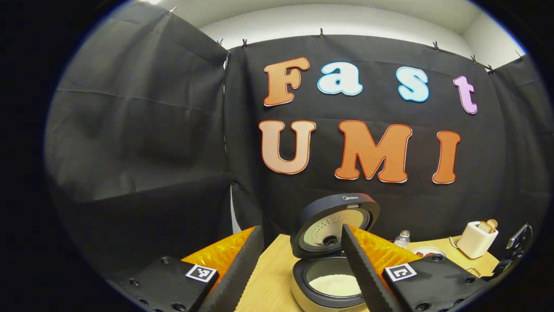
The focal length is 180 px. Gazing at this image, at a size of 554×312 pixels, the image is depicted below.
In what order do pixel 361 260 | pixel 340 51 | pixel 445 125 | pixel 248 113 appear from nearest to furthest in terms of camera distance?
1. pixel 361 260
2. pixel 445 125
3. pixel 340 51
4. pixel 248 113

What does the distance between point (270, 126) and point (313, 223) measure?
680mm

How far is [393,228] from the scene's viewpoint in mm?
662

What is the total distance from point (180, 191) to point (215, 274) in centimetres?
75.5

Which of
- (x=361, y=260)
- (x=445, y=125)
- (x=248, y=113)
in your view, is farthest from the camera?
(x=248, y=113)

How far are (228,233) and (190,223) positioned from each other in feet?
1.165

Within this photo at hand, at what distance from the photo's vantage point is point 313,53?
2.634 feet

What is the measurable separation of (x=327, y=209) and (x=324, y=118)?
590 millimetres

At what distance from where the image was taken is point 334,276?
0.372m

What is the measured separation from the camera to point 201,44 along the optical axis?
2.477ft

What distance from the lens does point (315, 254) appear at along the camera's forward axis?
1.265 ft

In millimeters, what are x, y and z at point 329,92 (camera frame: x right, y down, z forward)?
(256, -366, 781)

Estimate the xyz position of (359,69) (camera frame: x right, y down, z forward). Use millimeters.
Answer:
(413, -518, 710)

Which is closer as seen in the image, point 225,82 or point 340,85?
point 340,85

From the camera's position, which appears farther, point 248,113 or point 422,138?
point 248,113

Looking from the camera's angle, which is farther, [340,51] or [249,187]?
[249,187]

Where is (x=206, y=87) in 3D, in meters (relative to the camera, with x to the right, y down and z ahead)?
(-0.425, -0.443, 0.873)

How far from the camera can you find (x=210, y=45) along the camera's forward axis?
0.829 meters

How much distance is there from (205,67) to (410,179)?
131.7 centimetres

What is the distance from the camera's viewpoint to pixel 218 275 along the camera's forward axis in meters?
0.069

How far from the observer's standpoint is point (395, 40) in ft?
1.984

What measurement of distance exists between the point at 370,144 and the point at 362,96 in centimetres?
27.4

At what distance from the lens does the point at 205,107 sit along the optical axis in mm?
875
